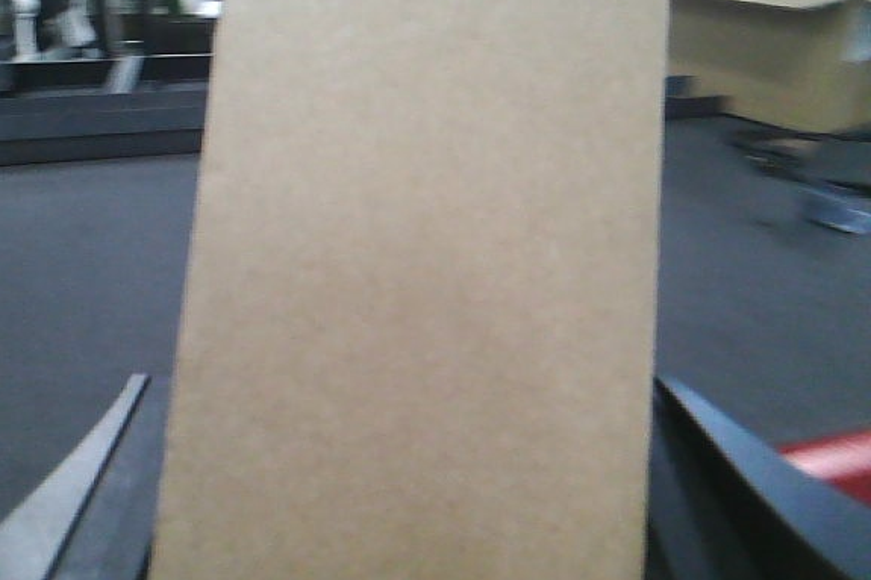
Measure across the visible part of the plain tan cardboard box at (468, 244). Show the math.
True size ~ 5.8 cm
Opposite edges: (193, 233), (656, 252)
Size in the image = sqrt((656 - 193)**2 + (252 - 233)**2) = 463 px
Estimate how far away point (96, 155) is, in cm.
101.9
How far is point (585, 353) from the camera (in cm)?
9.8
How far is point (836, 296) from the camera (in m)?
0.798
